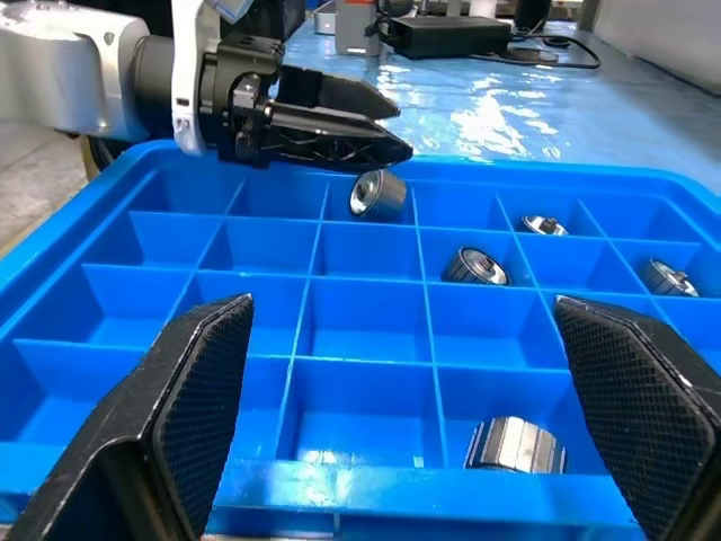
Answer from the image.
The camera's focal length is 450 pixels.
Q1. Estimate the camera's range to the spot at (x=384, y=505). A rough figure will do.
A1. 4 in

Q2. Estimate the camera's range to the spot at (x=337, y=334). A rough figure will do.
A2. 9 in

Q3. Estimate the camera's range to the spot at (x=157, y=73). A rough figure will do.
A3. 9 in

Q4. Estimate the camera's range to the spot at (x=79, y=320). A rough figure will do.
A4. 8 in

Q5. Estimate the camera's range to the spot at (x=114, y=255). A rough figure will do.
A5. 9 in

Q6. Estimate the camera's range to the spot at (x=28, y=308). A rough figure will do.
A6. 7 in

Q7. So how far away from us is the spot at (x=713, y=225) in this picture? A rough figure will do.
A7. 9 in

